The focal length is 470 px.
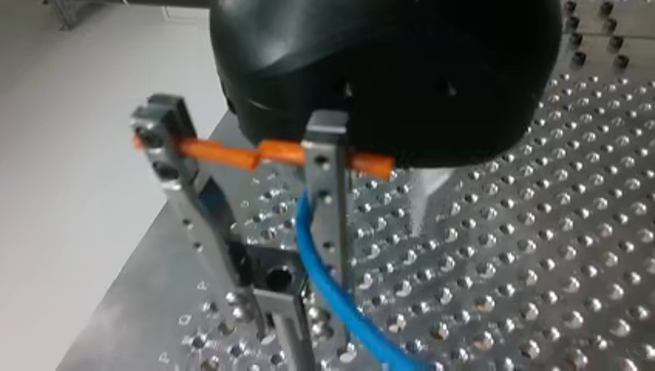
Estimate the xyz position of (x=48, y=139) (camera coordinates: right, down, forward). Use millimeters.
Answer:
(-911, -180, 1521)

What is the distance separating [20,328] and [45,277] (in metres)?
0.14

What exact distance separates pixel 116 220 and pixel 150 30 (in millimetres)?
1015

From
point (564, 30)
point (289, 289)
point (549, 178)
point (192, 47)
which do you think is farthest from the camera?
point (192, 47)

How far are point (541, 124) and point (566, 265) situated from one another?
0.391 feet

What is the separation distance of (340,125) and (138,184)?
1.42 meters

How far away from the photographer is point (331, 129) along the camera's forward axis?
63mm

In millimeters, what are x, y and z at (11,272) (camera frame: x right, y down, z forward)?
(-792, 191, 1166)

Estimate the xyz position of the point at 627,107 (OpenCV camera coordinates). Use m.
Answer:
(0.205, -0.061, 0.326)

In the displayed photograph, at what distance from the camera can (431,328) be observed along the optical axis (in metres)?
0.23

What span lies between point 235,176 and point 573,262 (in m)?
0.20

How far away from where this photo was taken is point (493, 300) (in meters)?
0.23

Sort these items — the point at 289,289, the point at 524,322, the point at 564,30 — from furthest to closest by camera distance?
the point at 564,30 > the point at 524,322 > the point at 289,289

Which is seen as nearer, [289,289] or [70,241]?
[289,289]

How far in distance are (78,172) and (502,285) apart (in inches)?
56.99

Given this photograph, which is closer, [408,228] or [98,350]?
[98,350]

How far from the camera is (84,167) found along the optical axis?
1421 mm

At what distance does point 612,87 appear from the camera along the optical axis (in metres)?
0.34

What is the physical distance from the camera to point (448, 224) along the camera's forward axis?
0.27 meters

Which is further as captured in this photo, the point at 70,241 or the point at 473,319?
the point at 70,241

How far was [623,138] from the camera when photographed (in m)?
0.31

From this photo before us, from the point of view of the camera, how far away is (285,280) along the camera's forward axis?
9.7cm

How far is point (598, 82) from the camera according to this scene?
0.35m
